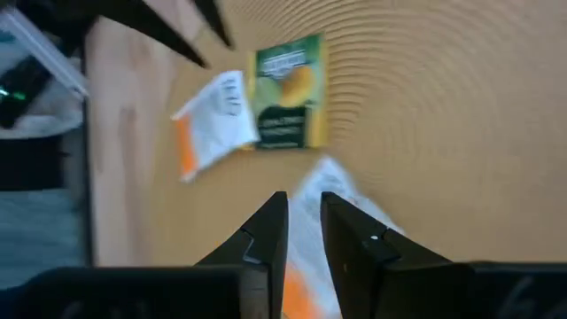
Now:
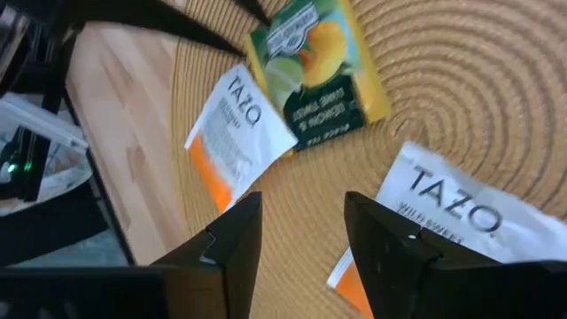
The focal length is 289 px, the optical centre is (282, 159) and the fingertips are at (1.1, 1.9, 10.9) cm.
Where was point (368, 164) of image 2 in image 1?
[301, 172]
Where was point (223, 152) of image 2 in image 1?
[202, 130]
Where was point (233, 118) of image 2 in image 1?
[219, 107]
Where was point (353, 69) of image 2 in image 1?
[313, 106]
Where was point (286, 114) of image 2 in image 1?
[259, 119]
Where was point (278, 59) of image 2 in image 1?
[267, 79]
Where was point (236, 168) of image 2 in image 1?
[209, 146]
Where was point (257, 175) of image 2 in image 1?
[221, 156]
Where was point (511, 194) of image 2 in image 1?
[378, 206]
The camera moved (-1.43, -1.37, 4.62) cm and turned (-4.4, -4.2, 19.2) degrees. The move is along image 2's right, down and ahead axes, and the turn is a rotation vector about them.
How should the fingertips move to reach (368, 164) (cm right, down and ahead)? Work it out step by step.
In image 1: (301, 172)
Lens distortion: small
Corrected for the turn = (301, 172) rotated by (4.4, 4.2, -19.2) degrees = (322, 140)
Shift in x = 322 - 368 = -46 px
Pixels from centre = 322 - 282 = 40 px
Depth = (focal length · move right - pixels from centre · move ahead) / shift = (289 · (-1.43) - 40 · 4.62) / (-46) = (-413.27 - 184.8) / (-46) = -598.07 / (-46) = 13.0 cm
Right of the camera = (x - centre x) · depth / focal length = (368 - 282) · 13.0 / 289 = 3.9 cm
Down from the camera = (y - centre y) · depth / focal length = (164 - 159) · 13.0 / 289 = 0.2 cm
From the fingertips = (right, down, depth) - fingertips = (3.9, 0.2, 13.0) - (1.1, 1.9, 10.9) = (2.8, -1.7, 2.1) cm
Between the fingers? no
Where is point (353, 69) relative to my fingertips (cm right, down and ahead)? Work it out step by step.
In image 1: (313, 106)
Lens distortion: small
Corrected for the turn = (313, 106) rotated by (4.4, 4.2, -19.2) degrees = (311, 71)
Shift in x = 311 - 353 = -42 px
Pixels from centre = 311 - 282 = 29 px
Depth = (focal length · move right - pixels from centre · move ahead) / shift = (289 · (-1.43) - 29 · 4.62) / (-42) = (-413.27 - 133.98) / (-42) = -547.25 / (-42) = 13.0 cm
Right of the camera = (x - centre x) · depth / focal length = (353 - 282) · 13.0 / 289 = 3.2 cm
Down from the camera = (y - centre y) · depth / focal length = (69 - 159) · 13.0 / 289 = -4.0 cm
From the fingertips = (right, down, depth) - fingertips = (3.2, -4.0, 13.0) - (1.1, 1.9, 10.9) = (2.1, -5.9, 2.1) cm
Between the fingers? no
